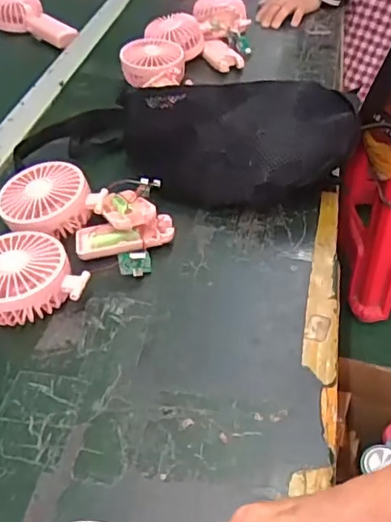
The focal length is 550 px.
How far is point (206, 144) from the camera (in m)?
0.553
